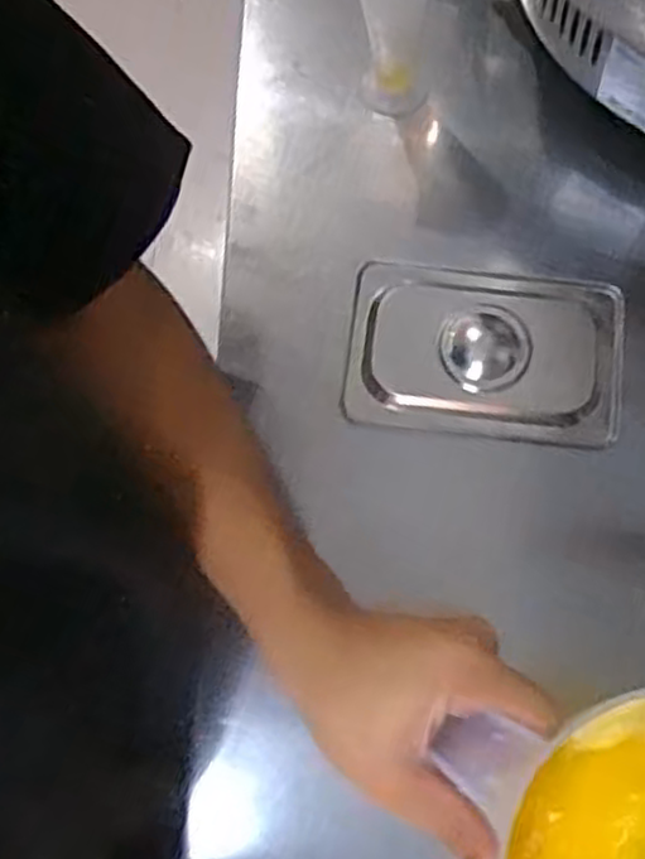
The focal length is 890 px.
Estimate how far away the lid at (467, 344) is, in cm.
57.3
